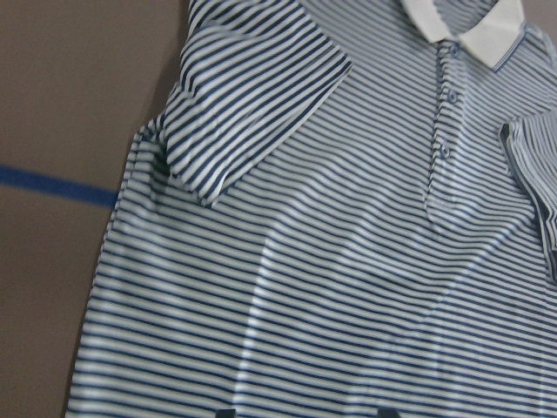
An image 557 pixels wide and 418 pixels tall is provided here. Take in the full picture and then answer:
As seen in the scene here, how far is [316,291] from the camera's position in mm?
269

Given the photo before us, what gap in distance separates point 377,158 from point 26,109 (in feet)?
0.752

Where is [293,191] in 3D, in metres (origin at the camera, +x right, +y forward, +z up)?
(0.010, 0.273, 0.013)

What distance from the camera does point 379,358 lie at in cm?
28.1

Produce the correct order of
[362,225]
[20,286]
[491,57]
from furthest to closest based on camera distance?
[491,57]
[362,225]
[20,286]

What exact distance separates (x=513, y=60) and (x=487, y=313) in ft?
0.832

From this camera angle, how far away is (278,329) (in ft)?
0.831

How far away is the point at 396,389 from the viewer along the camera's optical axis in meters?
0.282

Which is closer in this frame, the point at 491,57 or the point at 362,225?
the point at 362,225

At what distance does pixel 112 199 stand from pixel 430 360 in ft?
0.808

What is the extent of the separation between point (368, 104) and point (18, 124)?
9.22 inches

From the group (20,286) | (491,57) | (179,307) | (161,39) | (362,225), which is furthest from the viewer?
(491,57)

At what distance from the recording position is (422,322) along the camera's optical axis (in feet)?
0.987

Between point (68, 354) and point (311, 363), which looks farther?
point (311, 363)

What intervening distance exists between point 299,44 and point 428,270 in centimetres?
19.3

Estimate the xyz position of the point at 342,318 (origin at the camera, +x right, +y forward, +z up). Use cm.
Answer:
(4.3, 27.3, -7.3)

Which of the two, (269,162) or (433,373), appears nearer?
(269,162)

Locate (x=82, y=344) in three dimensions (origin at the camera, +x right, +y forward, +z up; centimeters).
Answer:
(-10.1, 20.7, -6.9)

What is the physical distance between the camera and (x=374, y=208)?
11.73 inches

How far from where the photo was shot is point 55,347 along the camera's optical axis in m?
0.204

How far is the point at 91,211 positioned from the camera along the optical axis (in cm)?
22.1

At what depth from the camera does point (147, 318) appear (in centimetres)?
22.2

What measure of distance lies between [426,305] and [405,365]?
0.047m
